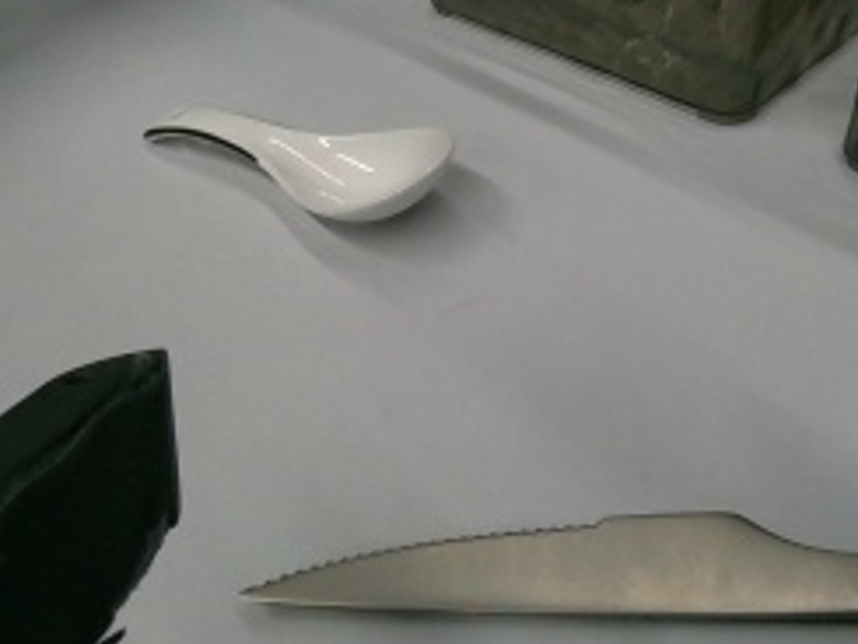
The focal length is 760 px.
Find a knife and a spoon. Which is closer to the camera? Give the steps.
Knife: at (667, 565), depth: about 14.3 cm
Spoon: at (355, 176), depth: about 22.3 cm
Depths: 14.3 < 22.3
Answer: knife
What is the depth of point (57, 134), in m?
0.291
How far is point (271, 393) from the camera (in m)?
0.188
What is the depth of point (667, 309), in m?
0.188
